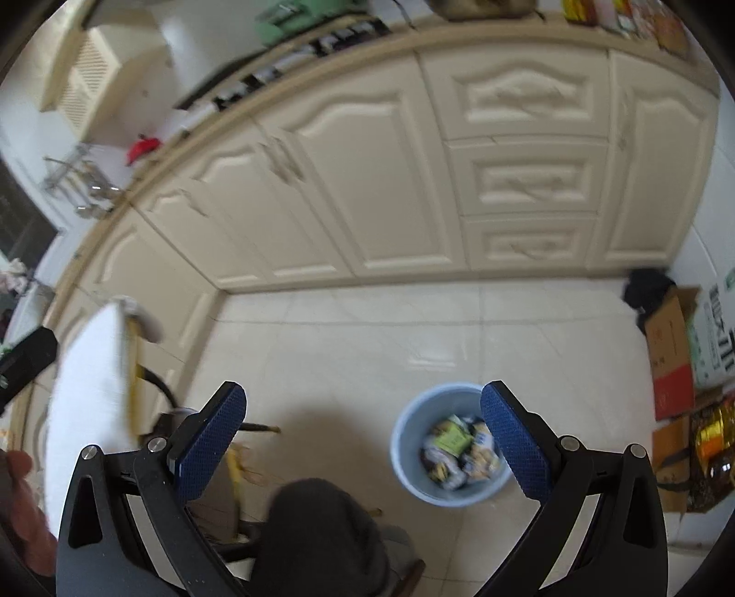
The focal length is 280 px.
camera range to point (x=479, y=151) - 51.8 centimetres
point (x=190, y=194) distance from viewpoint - 78.6 centimetres
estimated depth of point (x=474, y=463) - 55.7 centimetres
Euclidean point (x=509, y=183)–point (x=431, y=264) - 38.8 centimetres
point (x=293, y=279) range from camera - 114.8 centimetres
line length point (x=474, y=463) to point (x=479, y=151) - 71.4 centimetres
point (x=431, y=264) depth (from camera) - 89.5 centimetres
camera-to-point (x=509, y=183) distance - 56.3 centimetres
